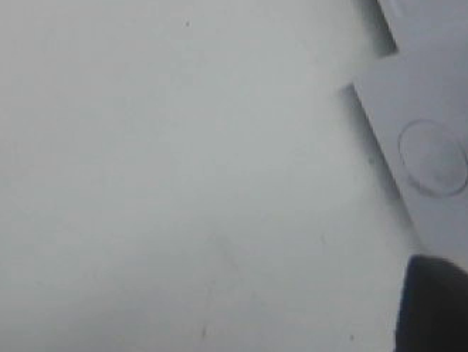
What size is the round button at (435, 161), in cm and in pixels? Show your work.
Actual size ≈ 3.6 cm
Edges: (419, 119), (448, 196)
Size in the image = √((448 - 419)² + (196 - 119)²) = 82 px
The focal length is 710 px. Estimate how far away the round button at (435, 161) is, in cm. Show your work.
Distance = focal length · actual size / size in the image = 710 · 3.6 / 82 = 31.2 cm
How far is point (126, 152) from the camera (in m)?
0.30
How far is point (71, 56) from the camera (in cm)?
29.4
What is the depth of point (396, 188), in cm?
35.9
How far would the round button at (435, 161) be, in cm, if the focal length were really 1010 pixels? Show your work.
Distance = focal length · actual size / size in the image = 1010 · 3.6 / 82 = 44.3 cm
